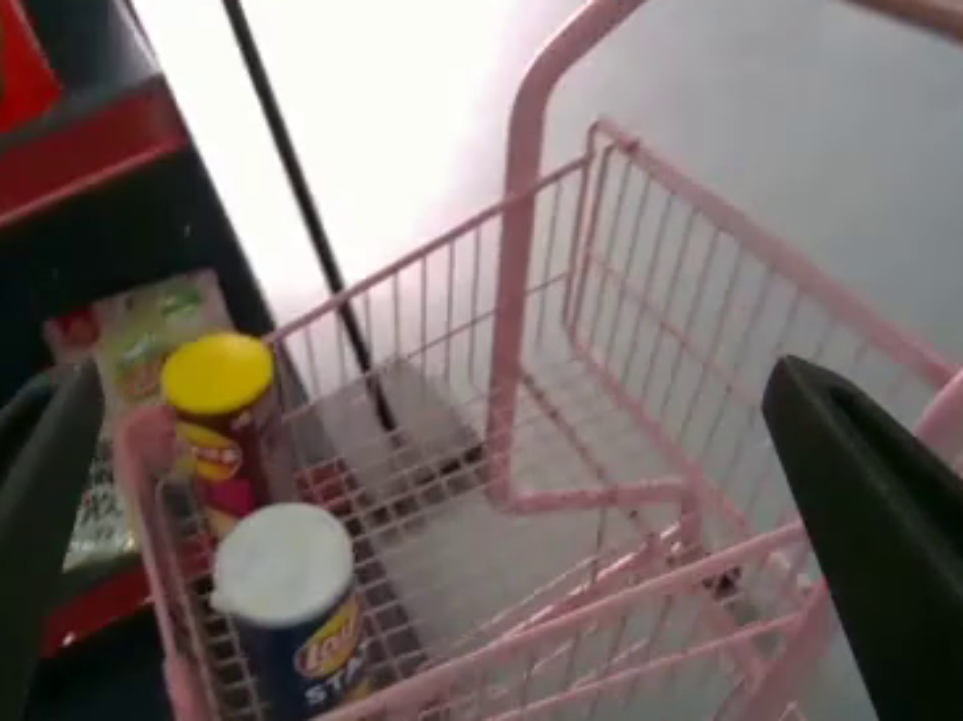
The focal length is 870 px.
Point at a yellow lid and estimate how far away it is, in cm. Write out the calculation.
Position in the image: (217, 372)
Endpoints: (161, 373), (272, 373)
Size in the image = 272 - 161 = 111 px
True size ~ 7.0 cm
Distance = focal length * true size / size in the image = 870 * 7.0 / 111 = 54.9 cm
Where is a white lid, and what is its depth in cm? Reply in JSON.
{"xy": [288, 548], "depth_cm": 41.7}
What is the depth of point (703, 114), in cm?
192.0
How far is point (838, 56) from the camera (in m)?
1.91
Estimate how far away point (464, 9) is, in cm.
225.9
